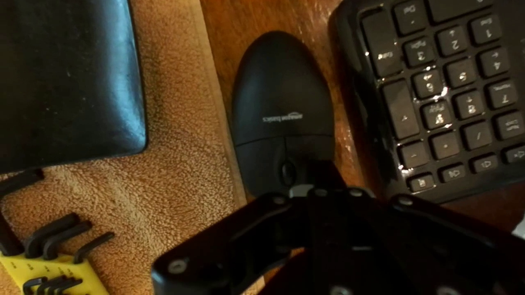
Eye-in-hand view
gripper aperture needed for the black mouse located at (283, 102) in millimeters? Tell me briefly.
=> 61 millimeters wide.
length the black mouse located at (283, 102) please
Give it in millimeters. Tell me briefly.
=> 93 millimeters or so.
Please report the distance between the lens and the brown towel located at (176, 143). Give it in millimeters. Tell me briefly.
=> Estimated at 198 millimeters.
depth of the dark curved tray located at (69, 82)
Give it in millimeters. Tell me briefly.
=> About 180 millimeters.
